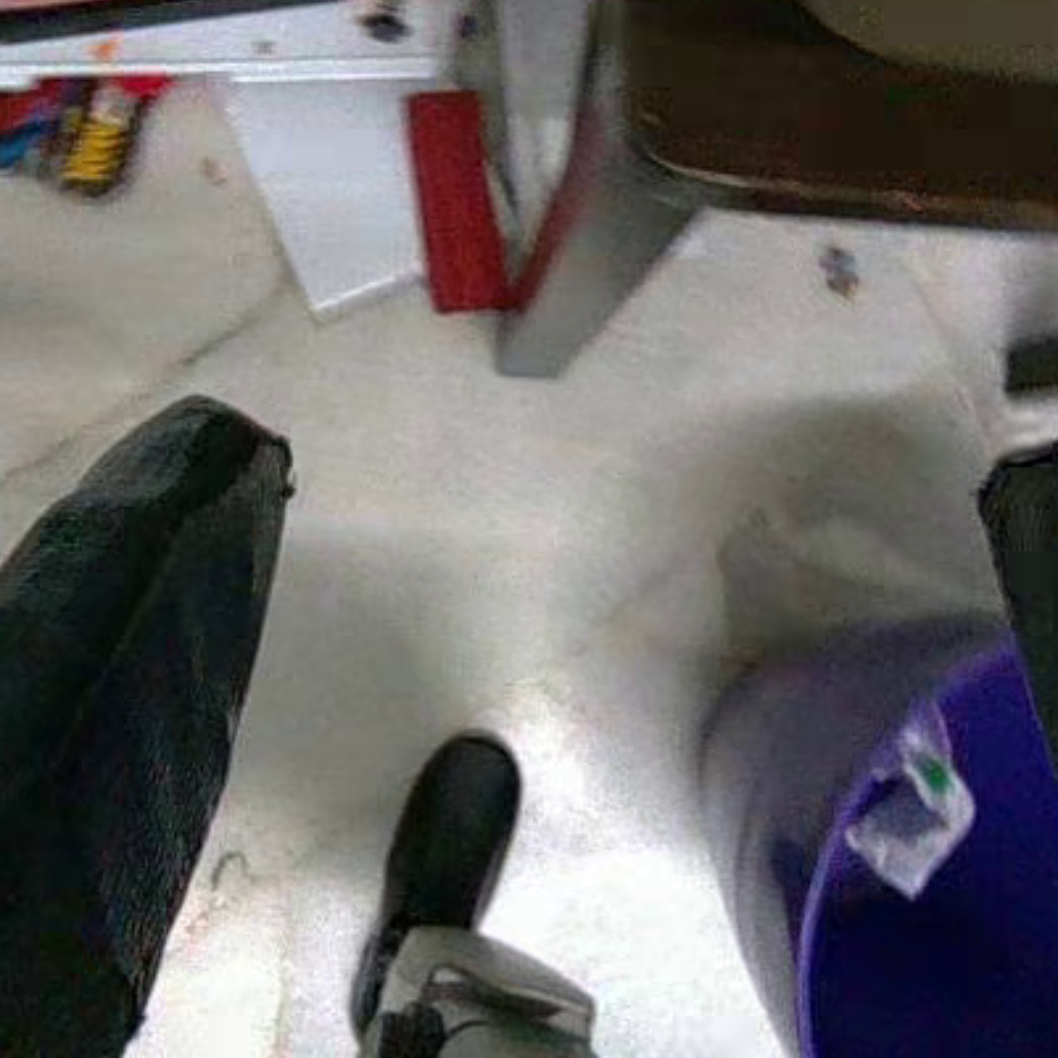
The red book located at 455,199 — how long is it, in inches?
~5.5 inches.
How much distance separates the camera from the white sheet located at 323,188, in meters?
~0.679 meters.
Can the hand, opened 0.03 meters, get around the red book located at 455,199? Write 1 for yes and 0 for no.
0
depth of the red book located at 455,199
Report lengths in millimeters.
~676 millimeters.
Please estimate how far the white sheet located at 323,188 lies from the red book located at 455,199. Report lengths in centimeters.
~8.5 centimeters.
